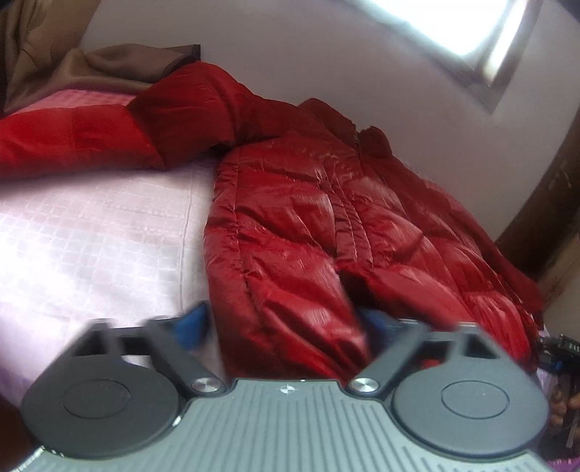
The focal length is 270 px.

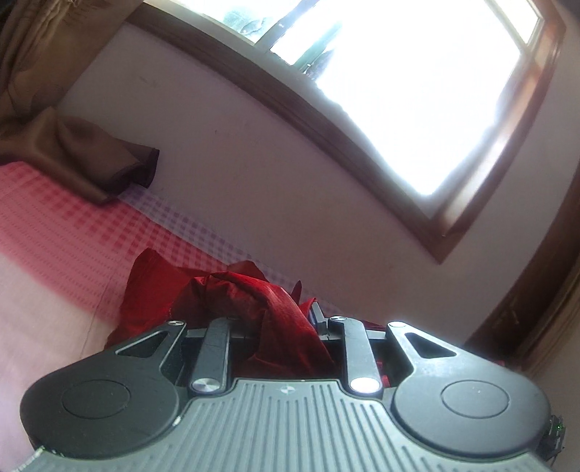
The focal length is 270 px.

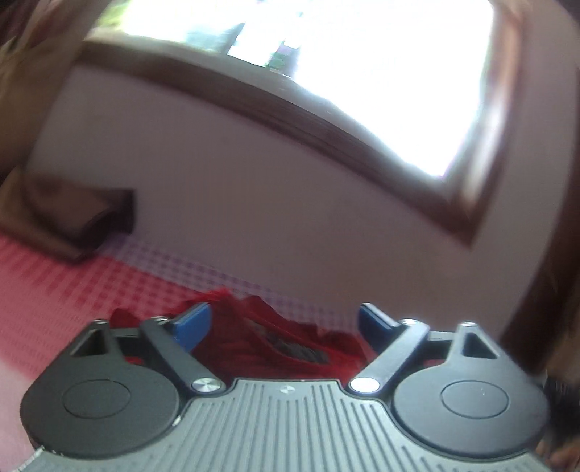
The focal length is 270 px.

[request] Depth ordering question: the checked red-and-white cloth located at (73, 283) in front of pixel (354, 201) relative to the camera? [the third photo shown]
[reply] yes
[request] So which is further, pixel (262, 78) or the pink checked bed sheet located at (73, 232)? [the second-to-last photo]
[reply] Pixel (262, 78).
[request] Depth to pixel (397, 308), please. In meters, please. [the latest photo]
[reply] The camera is 0.630 metres from pixel (397, 308).
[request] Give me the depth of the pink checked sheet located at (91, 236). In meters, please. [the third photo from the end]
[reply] Its depth is about 0.162 metres.
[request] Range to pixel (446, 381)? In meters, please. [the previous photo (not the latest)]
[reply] Looks like 0.055 metres.
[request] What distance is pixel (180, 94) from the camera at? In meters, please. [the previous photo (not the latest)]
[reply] 0.494 metres or so.
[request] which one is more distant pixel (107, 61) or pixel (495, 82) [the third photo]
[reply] Farther: pixel (495, 82)
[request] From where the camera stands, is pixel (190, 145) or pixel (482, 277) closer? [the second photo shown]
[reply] Looks like pixel (190, 145).
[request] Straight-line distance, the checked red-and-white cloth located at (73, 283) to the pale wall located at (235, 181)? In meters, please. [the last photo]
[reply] That's roughly 0.344 metres.
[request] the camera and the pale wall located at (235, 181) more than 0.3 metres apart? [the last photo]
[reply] yes
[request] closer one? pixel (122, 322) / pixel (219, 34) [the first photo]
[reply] Should be pixel (122, 322).
